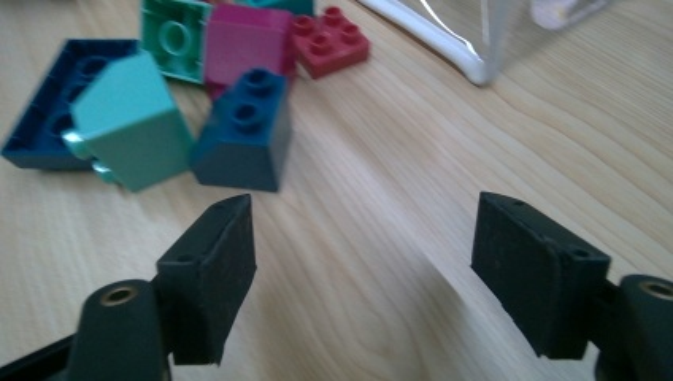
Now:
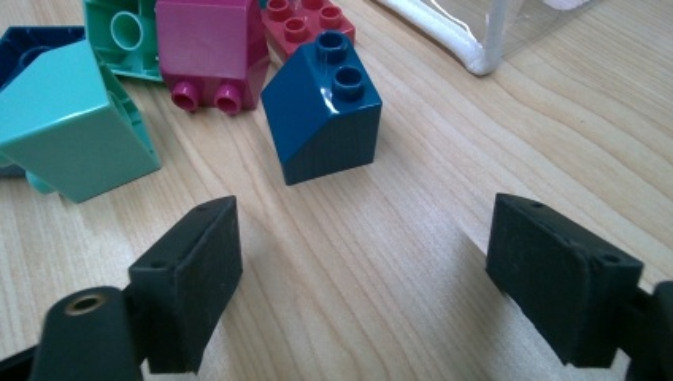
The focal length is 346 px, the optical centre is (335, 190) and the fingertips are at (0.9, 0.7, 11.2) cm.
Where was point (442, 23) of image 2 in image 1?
[445, 39]
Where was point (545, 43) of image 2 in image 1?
[535, 58]
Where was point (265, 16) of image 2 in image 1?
[294, 32]
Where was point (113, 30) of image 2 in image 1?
[161, 37]
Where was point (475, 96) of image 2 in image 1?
[476, 103]
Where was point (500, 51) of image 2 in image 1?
[497, 65]
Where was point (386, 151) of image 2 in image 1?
[401, 149]
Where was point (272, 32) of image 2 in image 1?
[299, 47]
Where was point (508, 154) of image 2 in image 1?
[506, 153]
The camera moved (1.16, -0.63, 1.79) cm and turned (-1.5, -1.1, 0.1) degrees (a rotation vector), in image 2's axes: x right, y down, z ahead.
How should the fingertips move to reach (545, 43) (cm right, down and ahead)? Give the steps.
Same point in image 1: (535, 58)
Lens distortion: small
Corrected for the turn = (535, 58) rotated by (1.5, 1.1, -0.1) degrees = (546, 46)
Parallax in y = 46 - 43 = 3 px, too small to triangulate
Estimated depth ≈ 15.1 cm
Right of the camera = (x - centre x) × depth / focal length = (545 - 335) × 15.1 / 346 = 9.2 cm
Down from the camera = (y - centre y) × depth / focal length = (43 - 190) × 15.1 / 346 = -6.4 cm
Offset = (right, down, depth) - fingertips = (9.2, -6.4, 15.1) - (0.9, 0.7, 11.2) = (8.3, -7.1, 3.9) cm
Would closing now pinch that exact spot? no
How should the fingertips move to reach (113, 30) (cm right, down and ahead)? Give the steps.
Same point in image 1: (161, 37)
Lens distortion: small
Corrected for the turn = (161, 37) rotated by (1.5, 1.1, -0.1) degrees = (167, 28)
Parallax in x = 167 - 113 = 54 px
Pixels from centre = 167 - 335 = -168 px
Depth = (focal length × move right - pixels from centre × move ahead) / parallax = (346 × 1.16 - (-168) × 1.79) / 54 = (401.36 - (-300.72)) / 54 = 702.08 / 54 = 13.0 cm
Right of the camera = (x - centre x) × depth / focal length = (113 - 335) × 13.0 / 346 = -8.3 cm
Down from the camera = (y - centre y) × depth / focal length = (30 - 190) × 13.0 / 346 = -6.0 cm
Offset = (right, down, depth) - fingertips = (-8.3, -6.0, 13.0) - (0.9, 0.7, 11.2) = (-9.2, -6.7, 1.8) cm
Would closing now pinch that exact spot? no
